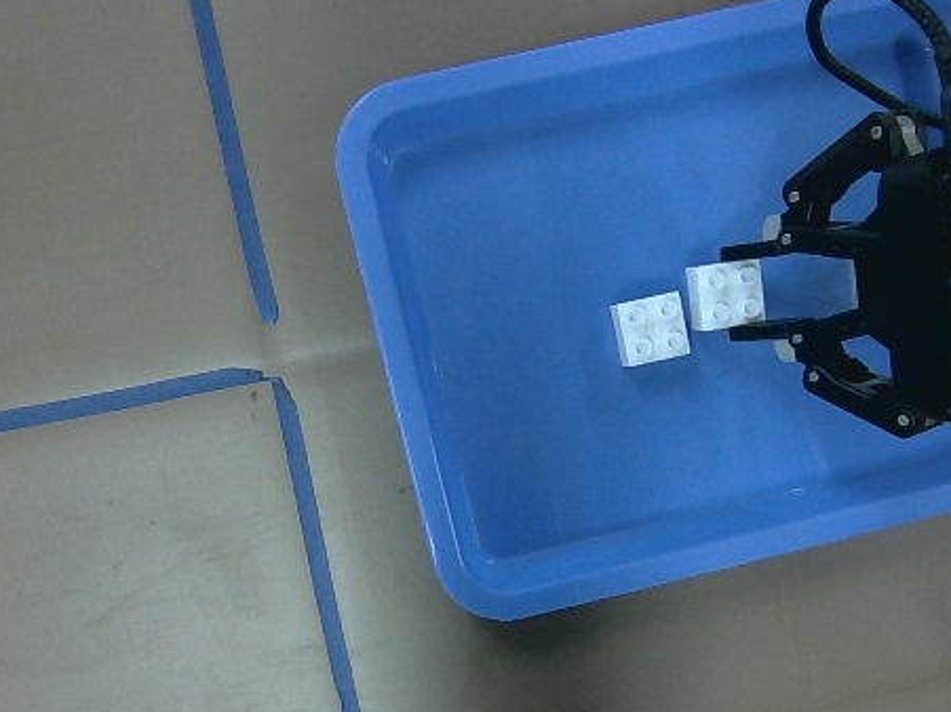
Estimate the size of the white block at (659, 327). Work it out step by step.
Physical span: about 3.4 cm
Edge pixels: (617, 337), (683, 322)
Span in the image = sqrt((683 - 617)^2 + (337 - 322)^2) = 68 px
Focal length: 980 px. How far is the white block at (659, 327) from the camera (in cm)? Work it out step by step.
Depth = focal length * physical span / span in the image = 980 * 3.4 / 68 = 49.0 cm
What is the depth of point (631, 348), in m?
0.489
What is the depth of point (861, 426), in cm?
51.9
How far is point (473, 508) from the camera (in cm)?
50.9
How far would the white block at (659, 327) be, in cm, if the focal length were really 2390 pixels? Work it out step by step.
Depth = focal length * physical span / span in the image = 2390 * 3.4 / 68 = 119.5 cm
